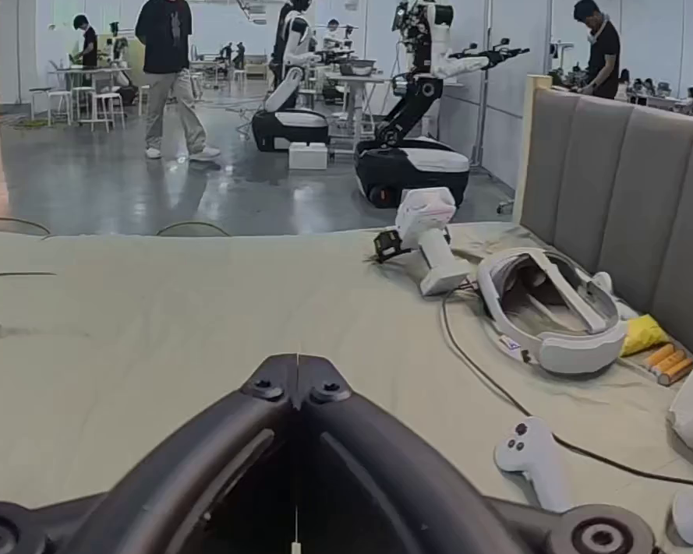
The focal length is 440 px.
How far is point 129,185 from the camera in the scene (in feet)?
9.132

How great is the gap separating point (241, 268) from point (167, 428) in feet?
1.409

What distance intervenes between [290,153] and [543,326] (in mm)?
3013

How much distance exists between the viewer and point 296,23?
134.50 inches

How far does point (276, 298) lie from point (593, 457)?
54.4cm

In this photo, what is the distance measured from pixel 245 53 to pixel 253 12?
75.1cm

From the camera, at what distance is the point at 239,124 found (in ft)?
16.164

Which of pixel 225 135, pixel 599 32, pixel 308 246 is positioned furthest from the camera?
pixel 225 135

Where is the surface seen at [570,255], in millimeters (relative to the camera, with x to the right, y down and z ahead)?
(492, -24, 908)

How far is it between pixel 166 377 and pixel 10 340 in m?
0.263

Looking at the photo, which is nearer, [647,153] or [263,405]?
[263,405]

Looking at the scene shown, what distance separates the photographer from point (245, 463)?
8.0cm

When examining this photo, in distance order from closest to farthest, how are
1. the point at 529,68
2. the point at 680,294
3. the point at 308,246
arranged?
the point at 680,294, the point at 308,246, the point at 529,68

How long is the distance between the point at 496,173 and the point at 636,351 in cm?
283.4

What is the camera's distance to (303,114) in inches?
150.69

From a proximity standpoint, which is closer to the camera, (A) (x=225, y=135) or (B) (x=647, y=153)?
(B) (x=647, y=153)

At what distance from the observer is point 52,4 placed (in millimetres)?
4830

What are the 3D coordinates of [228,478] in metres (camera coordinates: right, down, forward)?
(-0.020, 0.037, 0.074)

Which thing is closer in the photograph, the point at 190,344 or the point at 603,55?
the point at 190,344

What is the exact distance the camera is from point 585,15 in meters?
2.962

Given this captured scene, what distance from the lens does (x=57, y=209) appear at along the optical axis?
229.1 centimetres

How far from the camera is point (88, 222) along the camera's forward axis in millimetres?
2164

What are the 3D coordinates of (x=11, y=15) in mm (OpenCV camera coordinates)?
(-5107, -3670, 4509)
